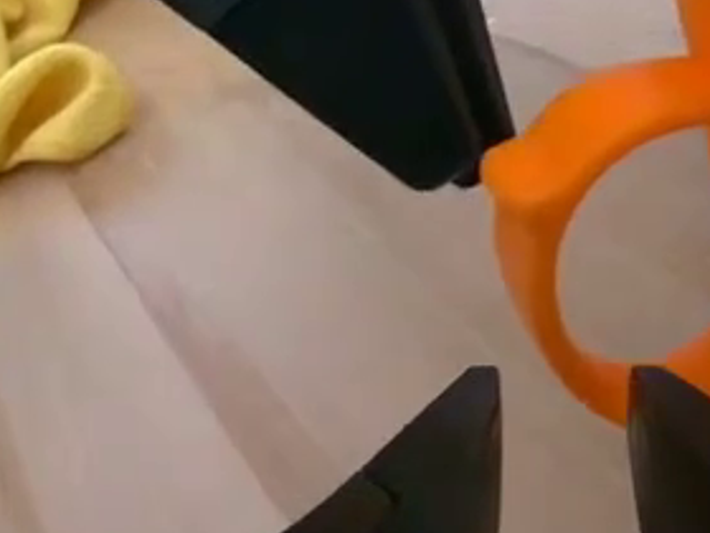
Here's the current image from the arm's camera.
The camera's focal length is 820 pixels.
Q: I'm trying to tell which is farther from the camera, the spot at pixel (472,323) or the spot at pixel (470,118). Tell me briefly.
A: The spot at pixel (472,323).
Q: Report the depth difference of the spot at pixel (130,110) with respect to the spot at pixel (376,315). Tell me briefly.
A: Close to 0.138 metres.
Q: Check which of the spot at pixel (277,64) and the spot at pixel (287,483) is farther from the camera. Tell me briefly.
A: The spot at pixel (287,483) is the more distant one.
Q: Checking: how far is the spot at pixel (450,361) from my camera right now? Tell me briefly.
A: Around 0.183 metres.
